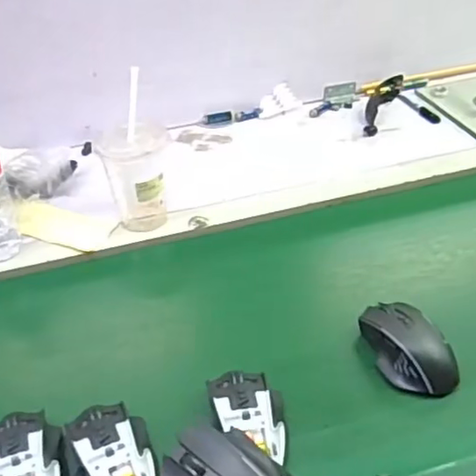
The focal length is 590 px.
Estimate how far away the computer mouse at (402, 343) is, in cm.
60.7
